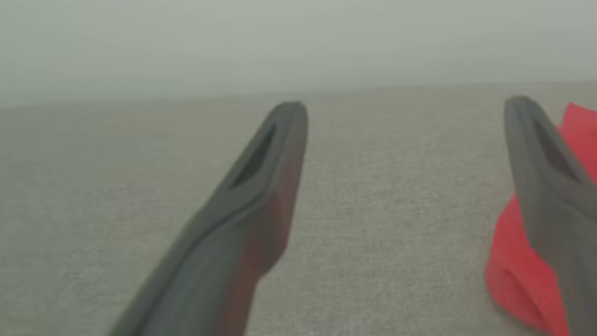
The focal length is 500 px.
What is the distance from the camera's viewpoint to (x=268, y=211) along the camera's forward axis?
85mm

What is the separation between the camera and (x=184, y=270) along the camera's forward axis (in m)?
0.08

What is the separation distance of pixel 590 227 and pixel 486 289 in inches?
8.88

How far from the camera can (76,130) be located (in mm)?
456

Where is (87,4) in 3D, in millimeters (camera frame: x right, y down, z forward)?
(-236, -187, 613)

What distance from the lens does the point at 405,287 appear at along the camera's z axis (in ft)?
0.93

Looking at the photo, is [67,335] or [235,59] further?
[235,59]

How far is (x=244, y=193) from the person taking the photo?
86 millimetres

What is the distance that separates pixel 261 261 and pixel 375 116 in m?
0.35

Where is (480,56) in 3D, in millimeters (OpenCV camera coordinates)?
(238, -145, 627)

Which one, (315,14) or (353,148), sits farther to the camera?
(315,14)

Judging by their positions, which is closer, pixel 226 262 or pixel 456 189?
pixel 226 262

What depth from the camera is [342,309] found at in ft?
0.92

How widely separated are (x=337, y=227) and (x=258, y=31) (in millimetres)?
366

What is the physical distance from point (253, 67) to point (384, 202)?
0.37m

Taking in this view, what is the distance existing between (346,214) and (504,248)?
106 millimetres

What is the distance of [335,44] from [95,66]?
28.6 cm

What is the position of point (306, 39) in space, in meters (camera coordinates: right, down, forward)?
(0.008, -0.159, 0.625)

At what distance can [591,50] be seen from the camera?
2.012ft

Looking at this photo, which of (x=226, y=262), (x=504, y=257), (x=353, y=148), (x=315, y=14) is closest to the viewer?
(x=226, y=262)

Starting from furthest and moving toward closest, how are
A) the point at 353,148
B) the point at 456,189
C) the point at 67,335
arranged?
the point at 353,148
the point at 456,189
the point at 67,335

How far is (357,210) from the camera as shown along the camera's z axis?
0.33m

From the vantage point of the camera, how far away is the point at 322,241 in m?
0.32
